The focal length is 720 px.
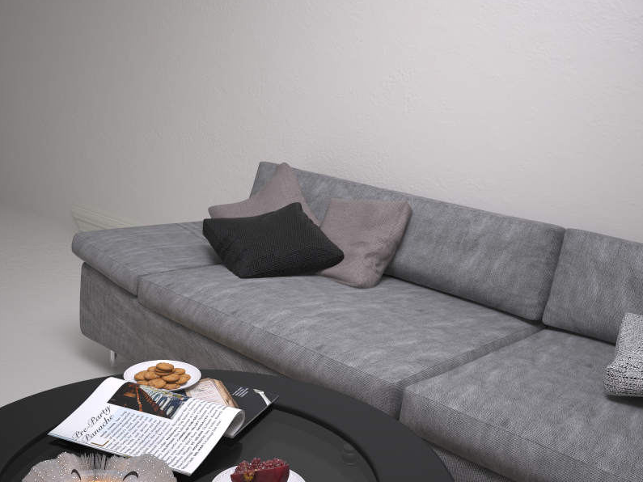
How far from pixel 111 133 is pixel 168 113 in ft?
1.97

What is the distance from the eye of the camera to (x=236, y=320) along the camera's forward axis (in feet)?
7.04

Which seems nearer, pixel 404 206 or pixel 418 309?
pixel 418 309

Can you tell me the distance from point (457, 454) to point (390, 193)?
1298 millimetres

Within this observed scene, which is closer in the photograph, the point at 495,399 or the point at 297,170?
the point at 495,399

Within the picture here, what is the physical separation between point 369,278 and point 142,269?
0.78m

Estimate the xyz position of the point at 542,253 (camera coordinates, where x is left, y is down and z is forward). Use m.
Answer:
(-0.72, 0.04, 2.32)

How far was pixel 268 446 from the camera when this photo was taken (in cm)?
139

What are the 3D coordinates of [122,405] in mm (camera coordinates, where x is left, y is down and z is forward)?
(393, 326, 1435)

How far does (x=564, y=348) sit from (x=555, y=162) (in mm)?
822

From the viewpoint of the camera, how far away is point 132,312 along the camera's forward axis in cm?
250

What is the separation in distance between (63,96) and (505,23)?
10.7 feet

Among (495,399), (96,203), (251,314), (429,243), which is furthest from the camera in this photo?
(96,203)

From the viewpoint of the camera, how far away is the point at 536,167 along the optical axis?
2667mm

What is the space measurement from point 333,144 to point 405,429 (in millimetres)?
2028

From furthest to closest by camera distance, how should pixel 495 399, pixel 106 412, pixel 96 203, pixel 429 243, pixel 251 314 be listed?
1. pixel 96 203
2. pixel 429 243
3. pixel 251 314
4. pixel 495 399
5. pixel 106 412

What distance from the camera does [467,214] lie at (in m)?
2.52

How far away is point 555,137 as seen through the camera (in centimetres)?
261

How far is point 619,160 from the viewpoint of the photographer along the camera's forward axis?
2456 millimetres

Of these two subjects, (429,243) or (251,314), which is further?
(429,243)

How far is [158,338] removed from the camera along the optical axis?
241cm

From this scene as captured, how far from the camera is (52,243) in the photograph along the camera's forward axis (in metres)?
4.53

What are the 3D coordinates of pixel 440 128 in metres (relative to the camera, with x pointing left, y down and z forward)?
(-0.49, -0.46, 2.93)
